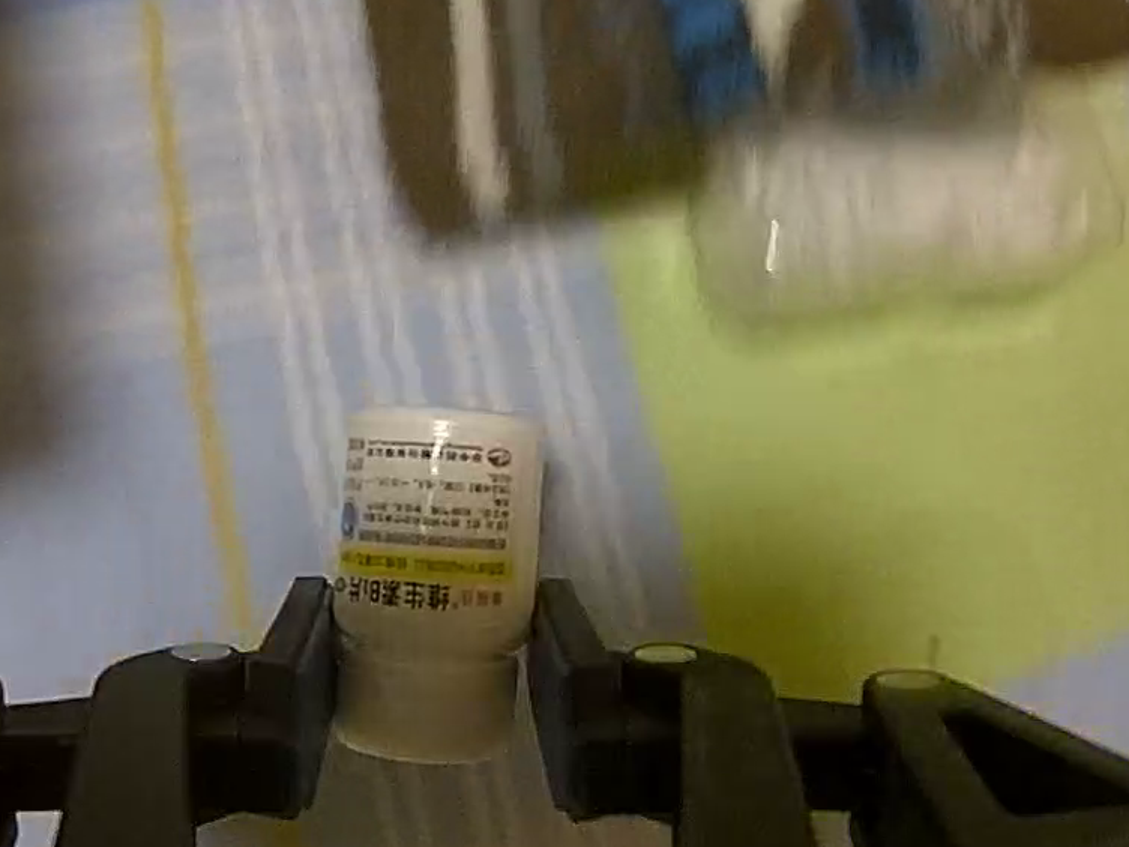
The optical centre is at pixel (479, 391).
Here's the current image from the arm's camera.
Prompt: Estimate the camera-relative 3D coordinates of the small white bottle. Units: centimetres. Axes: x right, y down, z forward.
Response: -0.1, 2.9, 13.6

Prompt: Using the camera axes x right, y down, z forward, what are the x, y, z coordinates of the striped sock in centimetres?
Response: 4.4, -5.3, 17.6

